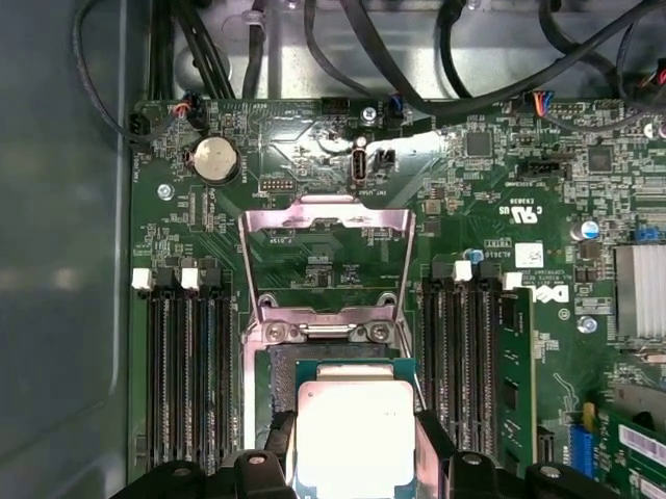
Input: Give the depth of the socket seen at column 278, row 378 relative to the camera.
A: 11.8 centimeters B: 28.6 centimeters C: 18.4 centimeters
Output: C
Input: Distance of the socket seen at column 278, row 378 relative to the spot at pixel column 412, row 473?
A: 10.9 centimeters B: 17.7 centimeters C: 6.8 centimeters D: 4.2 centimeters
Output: C
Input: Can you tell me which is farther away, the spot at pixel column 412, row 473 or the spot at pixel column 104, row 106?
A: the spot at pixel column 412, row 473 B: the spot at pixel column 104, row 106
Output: B
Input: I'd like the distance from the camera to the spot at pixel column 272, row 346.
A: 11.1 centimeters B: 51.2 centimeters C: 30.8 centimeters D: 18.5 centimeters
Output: D
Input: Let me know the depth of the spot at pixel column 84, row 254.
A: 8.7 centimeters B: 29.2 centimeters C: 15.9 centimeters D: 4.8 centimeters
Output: C
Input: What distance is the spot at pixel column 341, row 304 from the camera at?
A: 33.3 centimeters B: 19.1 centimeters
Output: B
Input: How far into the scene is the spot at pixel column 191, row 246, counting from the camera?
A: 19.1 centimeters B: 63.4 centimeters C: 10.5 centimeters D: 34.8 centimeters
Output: A
